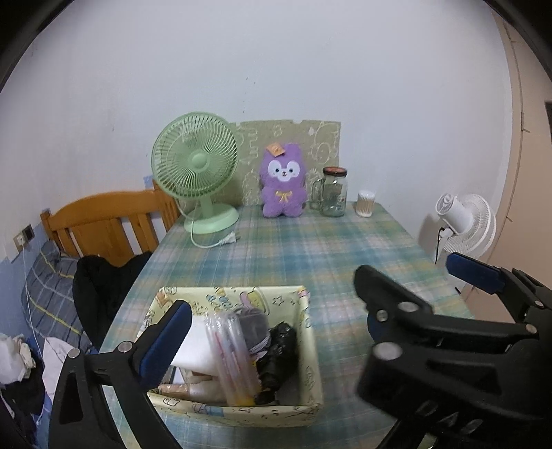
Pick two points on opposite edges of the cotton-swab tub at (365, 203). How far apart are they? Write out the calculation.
Actual size ≈ 8.3 cm
Edge pixels: (362, 217), (367, 190)
Apparent size = √((367 − 362)² + (217 − 190)²) = 27 px
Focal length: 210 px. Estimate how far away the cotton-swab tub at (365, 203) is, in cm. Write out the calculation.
Distance from the camera = focal length × actual size / apparent size = 210 × 8.3 / 27 = 64.6 cm
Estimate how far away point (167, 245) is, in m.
0.526
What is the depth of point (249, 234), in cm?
56.0
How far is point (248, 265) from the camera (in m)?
0.450
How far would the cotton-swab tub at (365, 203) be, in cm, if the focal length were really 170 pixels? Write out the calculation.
Distance from the camera = focal length × actual size / apparent size = 170 × 8.3 / 27 = 52.3 cm
